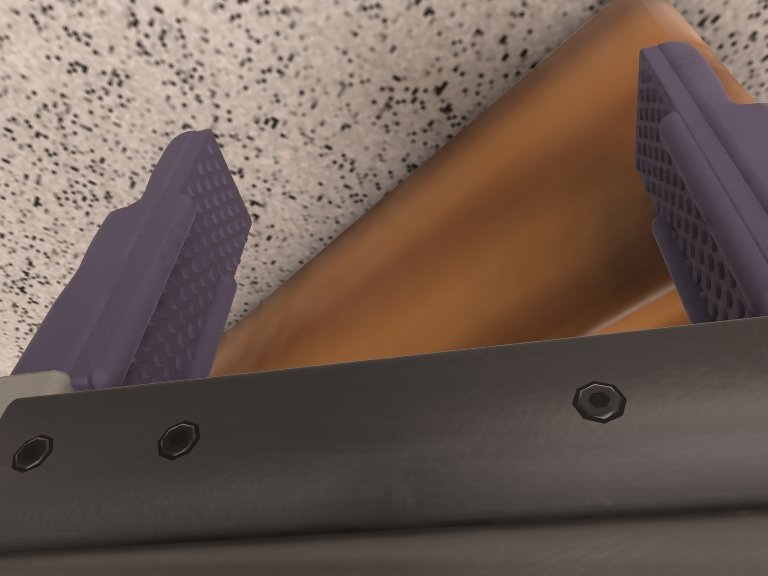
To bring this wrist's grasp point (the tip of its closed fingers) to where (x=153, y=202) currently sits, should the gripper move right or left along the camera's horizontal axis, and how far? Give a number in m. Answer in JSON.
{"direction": "left", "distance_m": 0.055}

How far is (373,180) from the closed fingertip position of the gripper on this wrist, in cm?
11.3

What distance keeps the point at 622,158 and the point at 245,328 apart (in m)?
0.193

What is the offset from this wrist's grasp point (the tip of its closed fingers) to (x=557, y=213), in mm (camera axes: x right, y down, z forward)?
(37, 13, 22)

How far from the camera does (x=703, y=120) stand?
108 millimetres

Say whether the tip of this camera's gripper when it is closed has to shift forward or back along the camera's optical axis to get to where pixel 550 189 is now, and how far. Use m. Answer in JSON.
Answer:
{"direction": "forward", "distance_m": 0.030}

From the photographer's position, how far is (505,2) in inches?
8.38

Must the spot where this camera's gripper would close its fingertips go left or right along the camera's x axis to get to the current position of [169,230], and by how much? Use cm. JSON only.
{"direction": "left", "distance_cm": 4.9}

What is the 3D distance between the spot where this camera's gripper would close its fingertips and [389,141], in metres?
0.103

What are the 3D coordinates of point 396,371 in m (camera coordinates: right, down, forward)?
(0.001, 0.009, 0.069)

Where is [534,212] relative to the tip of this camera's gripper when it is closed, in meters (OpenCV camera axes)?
(0.033, 0.012, 0.030)

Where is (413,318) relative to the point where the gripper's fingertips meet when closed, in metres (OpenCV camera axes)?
(0.000, 0.043, 0.048)

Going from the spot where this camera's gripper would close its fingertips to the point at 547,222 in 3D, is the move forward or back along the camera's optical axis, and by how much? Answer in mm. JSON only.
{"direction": "forward", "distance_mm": 23}

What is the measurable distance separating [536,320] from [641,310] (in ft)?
0.540

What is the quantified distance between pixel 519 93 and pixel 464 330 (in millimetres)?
94

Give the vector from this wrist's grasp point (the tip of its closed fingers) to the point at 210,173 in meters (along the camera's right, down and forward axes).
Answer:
(-0.048, 0.007, -0.004)

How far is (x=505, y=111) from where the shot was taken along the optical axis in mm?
222

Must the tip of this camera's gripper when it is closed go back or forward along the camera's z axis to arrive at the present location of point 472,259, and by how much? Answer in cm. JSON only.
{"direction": "forward", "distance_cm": 4.0}

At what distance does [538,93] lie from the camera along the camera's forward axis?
211mm

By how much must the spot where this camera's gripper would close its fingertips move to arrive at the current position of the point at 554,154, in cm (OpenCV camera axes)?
(4.0, -0.5, 3.7)
